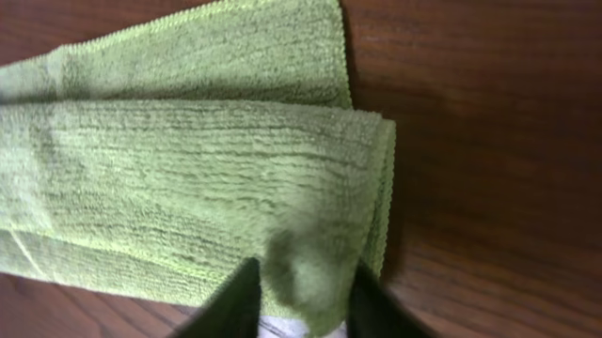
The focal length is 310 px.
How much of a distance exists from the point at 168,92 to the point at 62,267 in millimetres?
108

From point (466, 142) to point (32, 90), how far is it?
226mm

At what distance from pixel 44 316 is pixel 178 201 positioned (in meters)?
0.16

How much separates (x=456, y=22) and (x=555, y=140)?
5.0 cm

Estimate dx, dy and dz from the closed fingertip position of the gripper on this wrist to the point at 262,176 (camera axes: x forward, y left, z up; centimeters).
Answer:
(0.4, 1.1, 3.2)

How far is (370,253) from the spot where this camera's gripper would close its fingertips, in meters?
0.03

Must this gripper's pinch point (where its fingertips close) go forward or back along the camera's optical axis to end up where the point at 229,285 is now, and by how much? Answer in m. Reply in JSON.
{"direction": "back", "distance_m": 0.022}

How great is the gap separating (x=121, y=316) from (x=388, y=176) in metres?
0.16

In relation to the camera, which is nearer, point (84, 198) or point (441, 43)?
point (441, 43)

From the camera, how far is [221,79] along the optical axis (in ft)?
0.43

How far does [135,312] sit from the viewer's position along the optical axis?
16.3 cm

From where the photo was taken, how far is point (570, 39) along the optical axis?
0.09 metres

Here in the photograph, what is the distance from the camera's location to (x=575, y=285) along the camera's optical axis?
95 mm

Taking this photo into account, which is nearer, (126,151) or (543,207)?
(543,207)

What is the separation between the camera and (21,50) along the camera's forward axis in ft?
0.61

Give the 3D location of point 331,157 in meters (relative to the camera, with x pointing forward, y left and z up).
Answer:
(0.087, -0.010, 0.003)

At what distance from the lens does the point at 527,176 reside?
3.86 inches

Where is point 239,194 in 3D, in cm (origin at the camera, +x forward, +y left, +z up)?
(10.4, 2.0, -0.9)

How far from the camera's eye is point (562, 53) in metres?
0.09

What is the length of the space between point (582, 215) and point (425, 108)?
0.06 metres

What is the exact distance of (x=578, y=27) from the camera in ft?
0.30

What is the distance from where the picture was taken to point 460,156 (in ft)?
0.34

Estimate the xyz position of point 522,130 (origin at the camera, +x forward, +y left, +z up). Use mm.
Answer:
(98, -73, 12)

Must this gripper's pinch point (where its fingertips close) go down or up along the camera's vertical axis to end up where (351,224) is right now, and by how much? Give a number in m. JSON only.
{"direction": "up", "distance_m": 0.019}
